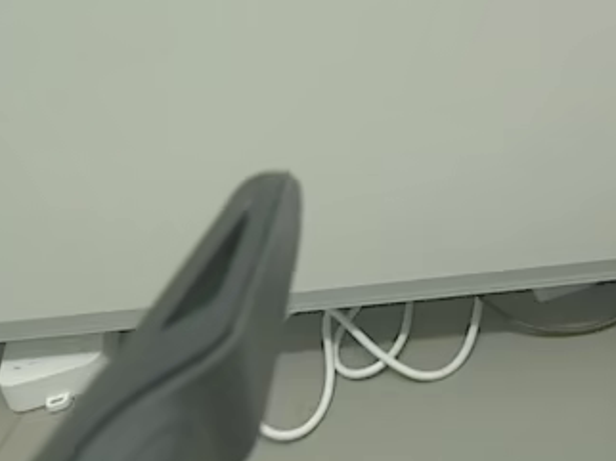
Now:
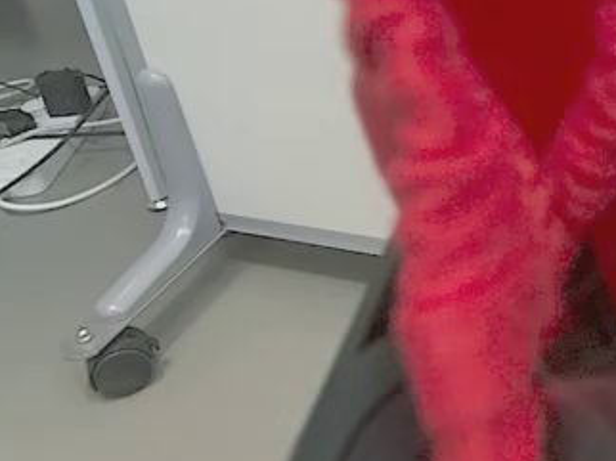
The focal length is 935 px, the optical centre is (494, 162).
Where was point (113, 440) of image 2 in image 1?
out of view
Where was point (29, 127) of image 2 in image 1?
out of view
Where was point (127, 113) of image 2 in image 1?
out of view
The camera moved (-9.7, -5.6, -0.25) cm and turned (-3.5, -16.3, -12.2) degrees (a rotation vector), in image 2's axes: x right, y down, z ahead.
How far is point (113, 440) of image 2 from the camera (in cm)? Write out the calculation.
Match in image 1: out of view, so can't triangulate
Estimated depth ≈ 81.3 cm
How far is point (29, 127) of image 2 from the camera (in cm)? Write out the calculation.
Match in image 1: out of view, so can't triangulate
Estimated depth ≈ 129.9 cm
